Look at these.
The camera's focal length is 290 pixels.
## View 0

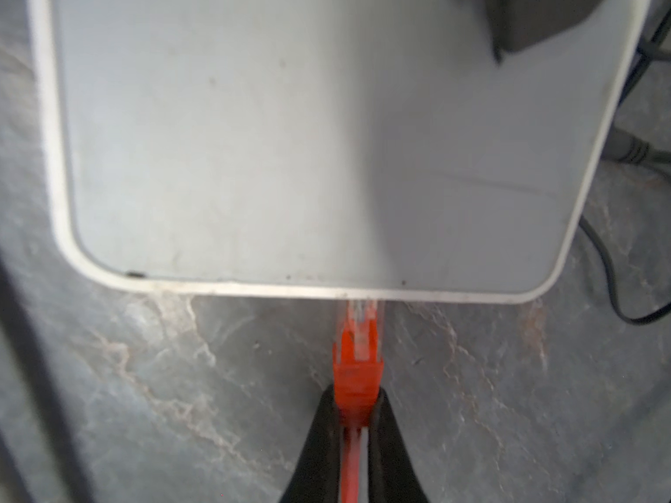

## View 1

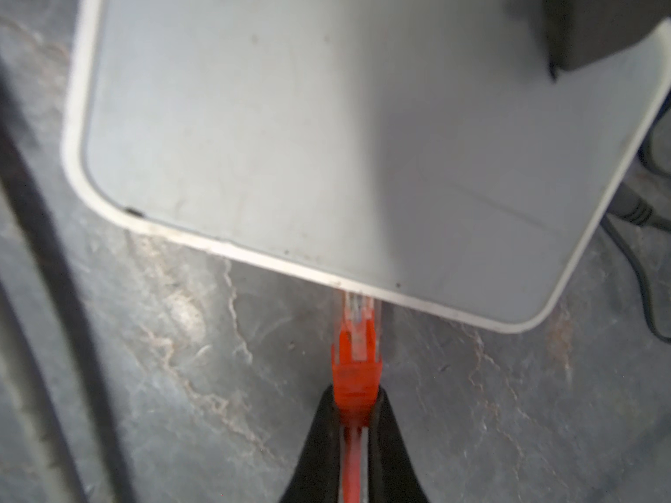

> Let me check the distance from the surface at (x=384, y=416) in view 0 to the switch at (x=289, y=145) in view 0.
0.069 m
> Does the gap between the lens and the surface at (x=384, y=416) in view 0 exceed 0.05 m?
yes
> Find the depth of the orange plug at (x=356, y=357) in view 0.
0.079 m
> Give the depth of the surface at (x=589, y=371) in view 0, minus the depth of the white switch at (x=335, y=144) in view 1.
0.058 m
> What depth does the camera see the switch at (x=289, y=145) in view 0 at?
0.055 m
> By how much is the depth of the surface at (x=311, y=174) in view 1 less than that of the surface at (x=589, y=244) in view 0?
0.037 m
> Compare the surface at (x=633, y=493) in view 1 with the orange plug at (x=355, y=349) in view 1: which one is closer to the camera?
the orange plug at (x=355, y=349) in view 1
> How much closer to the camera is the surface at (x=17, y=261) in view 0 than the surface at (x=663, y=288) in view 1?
0.037 m
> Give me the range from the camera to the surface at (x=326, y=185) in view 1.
0.063 m
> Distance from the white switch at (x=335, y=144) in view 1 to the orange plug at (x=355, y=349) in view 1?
0.048 m
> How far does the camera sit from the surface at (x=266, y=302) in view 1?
0.084 m
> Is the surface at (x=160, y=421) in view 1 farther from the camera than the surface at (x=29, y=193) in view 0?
yes
